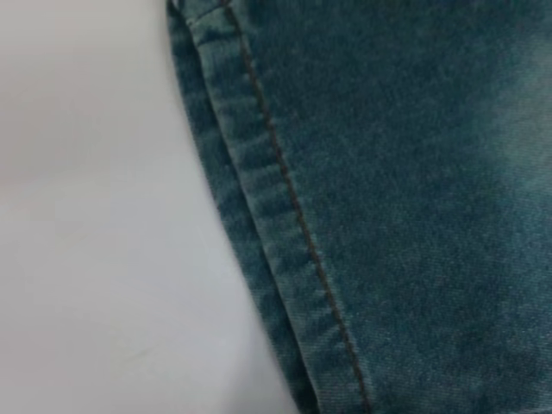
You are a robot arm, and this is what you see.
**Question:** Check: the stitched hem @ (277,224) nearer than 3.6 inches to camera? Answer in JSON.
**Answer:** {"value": false}

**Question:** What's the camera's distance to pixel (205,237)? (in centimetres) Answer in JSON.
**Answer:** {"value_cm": 19.8}

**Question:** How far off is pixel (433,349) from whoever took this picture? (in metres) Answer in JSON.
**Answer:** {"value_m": 0.189}

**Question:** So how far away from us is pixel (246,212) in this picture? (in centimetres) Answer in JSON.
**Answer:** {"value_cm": 19.7}

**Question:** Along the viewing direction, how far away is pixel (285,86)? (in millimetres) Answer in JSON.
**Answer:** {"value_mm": 194}

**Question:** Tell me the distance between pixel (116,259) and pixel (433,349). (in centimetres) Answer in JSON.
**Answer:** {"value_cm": 12.1}

